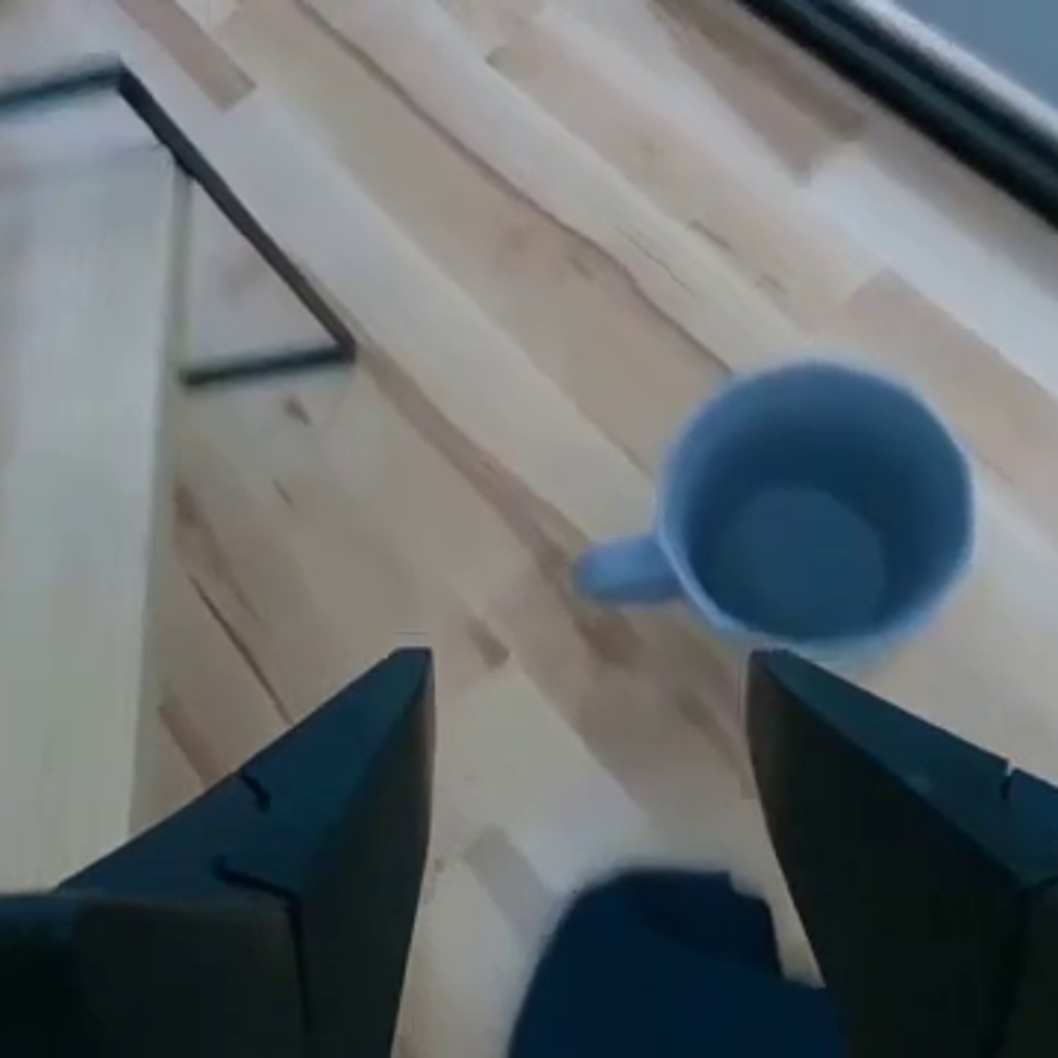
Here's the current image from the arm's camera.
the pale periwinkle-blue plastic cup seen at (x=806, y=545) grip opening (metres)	0.089
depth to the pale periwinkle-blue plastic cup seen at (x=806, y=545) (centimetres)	35.7
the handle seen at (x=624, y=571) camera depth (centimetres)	29.4
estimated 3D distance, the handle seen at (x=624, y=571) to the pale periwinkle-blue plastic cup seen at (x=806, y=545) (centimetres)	9.8
